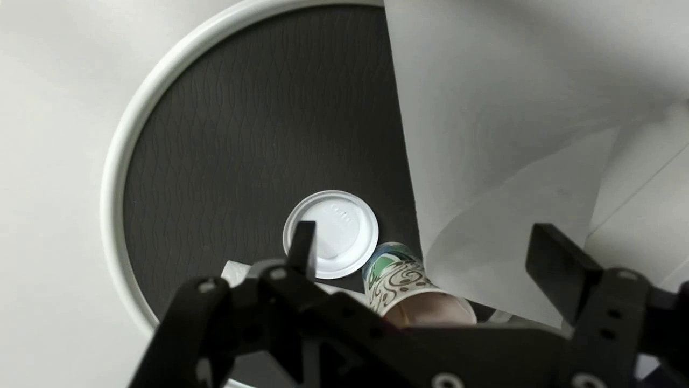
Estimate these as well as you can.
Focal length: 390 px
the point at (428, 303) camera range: 0.33 m
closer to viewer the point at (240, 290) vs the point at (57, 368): The point at (240, 290)
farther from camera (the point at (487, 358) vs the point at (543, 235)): The point at (543, 235)
